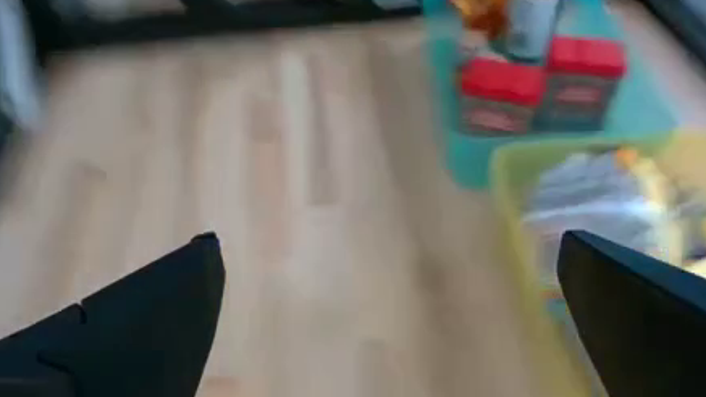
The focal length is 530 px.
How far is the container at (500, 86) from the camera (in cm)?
41.7
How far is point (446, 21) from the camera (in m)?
0.566
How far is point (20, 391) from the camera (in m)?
0.051
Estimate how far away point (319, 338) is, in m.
0.377
